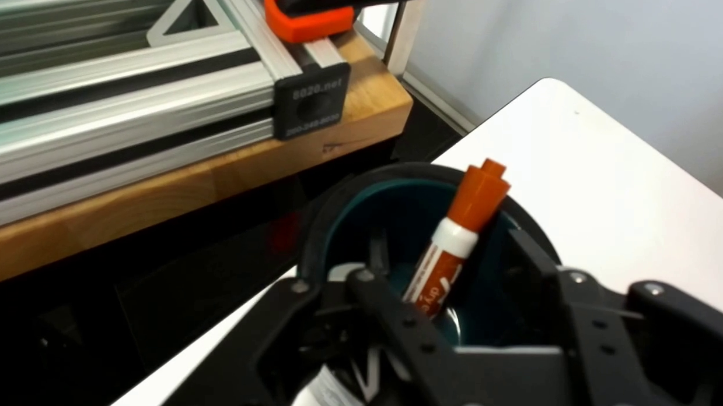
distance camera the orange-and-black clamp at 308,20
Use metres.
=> ~0.196 m.
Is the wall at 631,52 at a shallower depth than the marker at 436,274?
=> Nope.
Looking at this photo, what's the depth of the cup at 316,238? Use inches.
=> ~6.1 in.
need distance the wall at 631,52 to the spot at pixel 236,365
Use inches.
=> ~44.1 in.
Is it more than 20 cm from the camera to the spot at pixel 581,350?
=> Nope.
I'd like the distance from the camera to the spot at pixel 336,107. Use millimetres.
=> ~216 mm.
